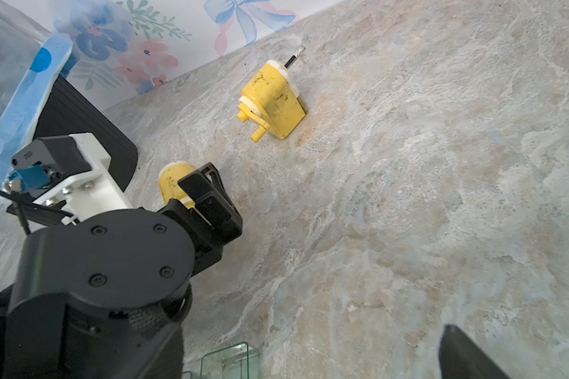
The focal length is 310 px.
aligned with the yellow sharpener at (272, 104) within 3 cm? Answer yes or no.
no
How far to go forward till I'm level with the yellow sharpener at (272, 104)? Answer in a sentence.
Moving straight along its axis, the tool tip reaches the level of the yellow sharpener at (272, 104) after 33.2 cm.
